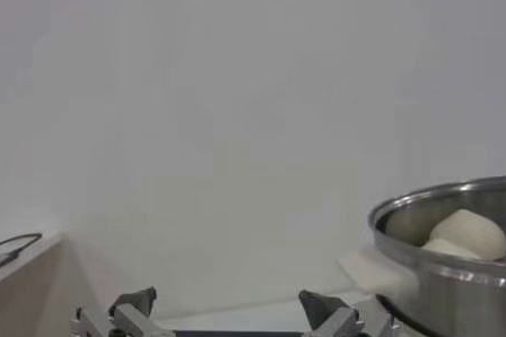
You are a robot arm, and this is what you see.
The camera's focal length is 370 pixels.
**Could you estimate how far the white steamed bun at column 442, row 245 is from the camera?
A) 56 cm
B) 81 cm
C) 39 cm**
C)

